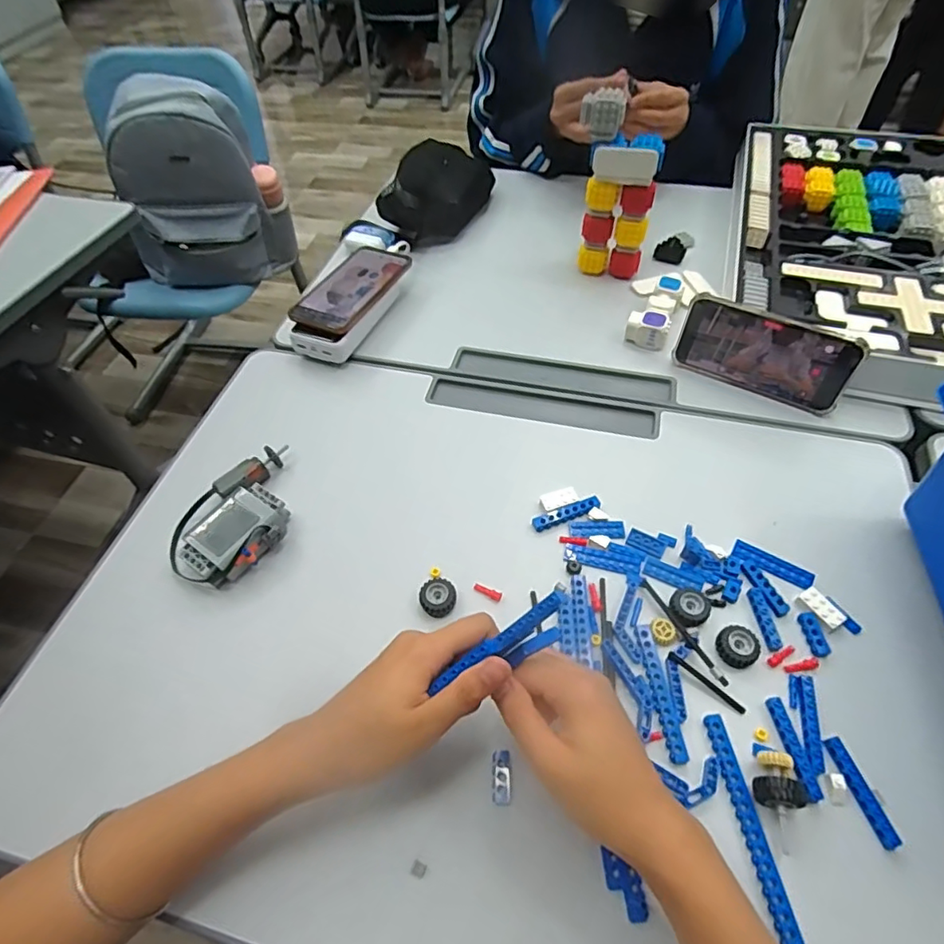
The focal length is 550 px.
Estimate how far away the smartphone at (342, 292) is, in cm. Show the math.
Edge pixels: (308, 331), (388, 251)
Real span across the line of sight ≈ 13.2 cm
Span in pixels = √((388 − 308)² + (331 − 251)²) = 113 px
Depth = focal length × real span / span in pixels = 550 × 13.2 / 113 = 64.2 cm
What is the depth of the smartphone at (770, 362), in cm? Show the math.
Edge pixels: (682, 326), (849, 381)
Real span across the line of sight ≈ 17.5 cm
Span in pixels = √((849 − 682)² + (381 − 326)²) = 176 px
Depth = focal length × real span / span in pixels = 550 × 17.5 / 176 = 54.7 cm
